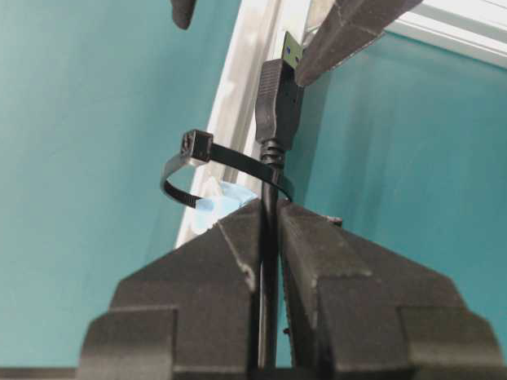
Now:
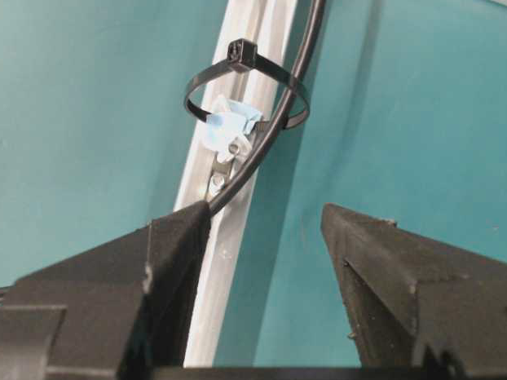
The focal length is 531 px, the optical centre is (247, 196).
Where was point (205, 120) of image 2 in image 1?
[193, 205]
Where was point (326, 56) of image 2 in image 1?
[325, 129]
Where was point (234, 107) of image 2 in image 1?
[226, 190]
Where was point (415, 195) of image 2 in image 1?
hidden
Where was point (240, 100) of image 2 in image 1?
[234, 182]
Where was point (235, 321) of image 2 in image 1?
out of view
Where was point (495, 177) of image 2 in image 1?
out of view
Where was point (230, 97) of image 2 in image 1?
[222, 179]
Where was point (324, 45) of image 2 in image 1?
[323, 117]
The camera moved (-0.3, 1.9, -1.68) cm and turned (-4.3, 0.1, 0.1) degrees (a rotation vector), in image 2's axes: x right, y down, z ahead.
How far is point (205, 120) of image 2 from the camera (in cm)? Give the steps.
In image 1: (193, 205)
Lens distortion: small
Corrected for the turn = (193, 205) rotated by (4.3, -0.1, -0.1) degrees = (192, 165)
Parallax in y = 165 - 120 = 45 px
Pixels from centre = 165 - 196 = -31 px
Depth = (focal length · move down - pixels from centre · move ahead) / parallax = (531 · 1.9 - (-31) · (-1.68)) / 45 = (1008.9 - 52.08) / 45 = 956.82 / 45 = 21.3 cm
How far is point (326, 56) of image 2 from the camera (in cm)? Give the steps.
In image 1: (325, 129)
Lens distortion: small
Corrected for the turn = (325, 129) rotated by (4.3, -0.1, -0.1) degrees = (325, 88)
Parallax in y = 88 - 56 = 32 px
Pixels from centre = 88 - 196 = -108 px
Depth = (focal length · move down - pixels from centre · move ahead) / parallax = (531 · 1.9 - (-108) · (-1.68)) / 32 = (1008.9 - 181.44) / 32 = 827.46 / 32 = 25.9 cm
